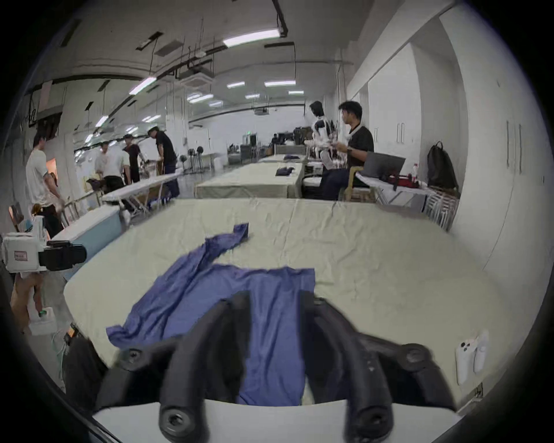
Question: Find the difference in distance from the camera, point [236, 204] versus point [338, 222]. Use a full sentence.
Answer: The distance from the camera to point [236, 204] minus the distance to point [338, 222] comes out to 0.27 metres.

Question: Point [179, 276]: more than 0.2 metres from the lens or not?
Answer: yes

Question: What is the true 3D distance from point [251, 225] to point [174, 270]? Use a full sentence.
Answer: The segment joining point [251, 225] and point [174, 270] has a length of 0.42 metres.

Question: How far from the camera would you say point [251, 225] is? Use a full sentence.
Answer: The distance from the camera to point [251, 225] is 0.79 metres.

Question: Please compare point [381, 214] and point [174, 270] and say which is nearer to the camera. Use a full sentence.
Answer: Measured from the camera, the closer of point [381, 214] and point [174, 270] is point [174, 270].

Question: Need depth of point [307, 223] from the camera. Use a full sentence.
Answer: The depth at point [307, 223] is 0.79 metres.

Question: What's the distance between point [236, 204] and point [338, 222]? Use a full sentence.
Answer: A straight line from point [236, 204] to point [338, 222] would be 0.65 metres long.

